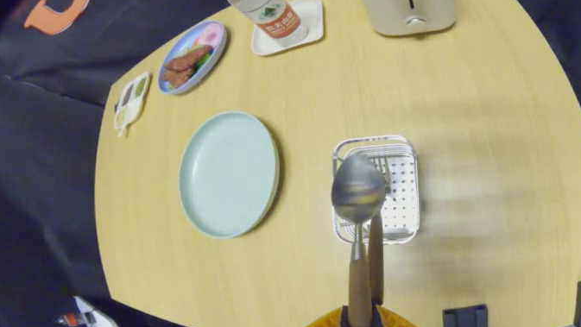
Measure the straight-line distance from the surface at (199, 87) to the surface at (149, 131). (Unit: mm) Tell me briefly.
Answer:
Approximately 176 mm.
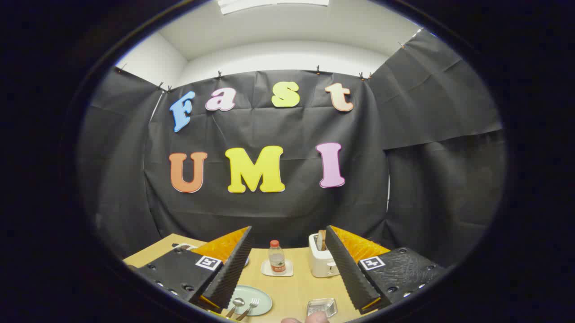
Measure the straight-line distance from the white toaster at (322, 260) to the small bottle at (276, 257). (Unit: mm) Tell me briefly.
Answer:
Approximately 157 mm.
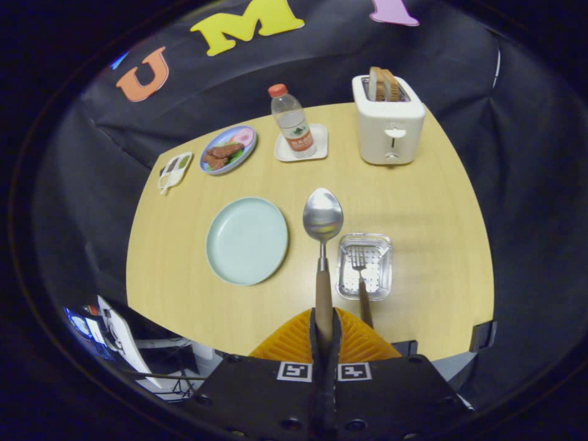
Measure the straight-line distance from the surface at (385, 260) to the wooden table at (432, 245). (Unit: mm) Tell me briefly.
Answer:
Approximately 109 mm.
